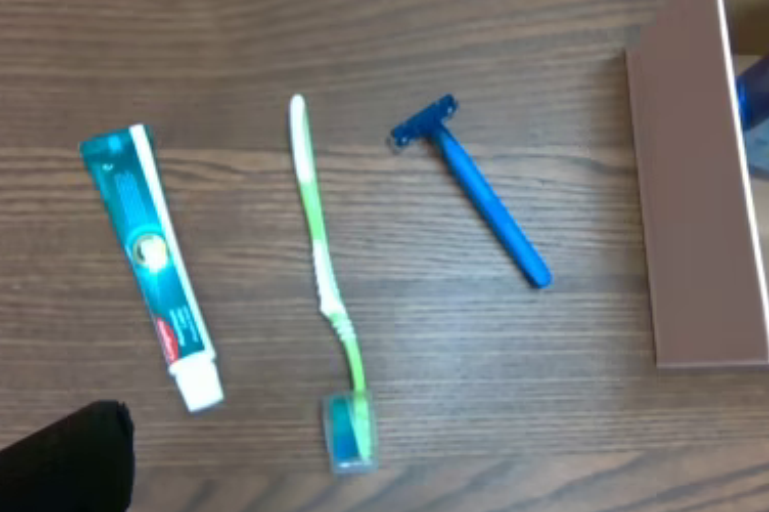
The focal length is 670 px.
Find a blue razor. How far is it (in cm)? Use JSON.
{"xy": [422, 125], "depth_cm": 35.3}
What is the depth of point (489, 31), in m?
0.387
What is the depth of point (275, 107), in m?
0.356
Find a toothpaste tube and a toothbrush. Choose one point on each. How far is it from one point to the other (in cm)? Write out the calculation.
Toothpaste tube: at (117, 154), depth ≈ 32.9 cm
Toothbrush: at (299, 123), depth ≈ 34.7 cm
Offset across the image ≈ 8.8 cm
Depth offset = 34.7 − 32.9 = 1.8 cm
Distance = √(offset across the image² + depth offset²) = √(8.8² + 1.8²) = 9.0 cm
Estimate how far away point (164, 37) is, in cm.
35.7
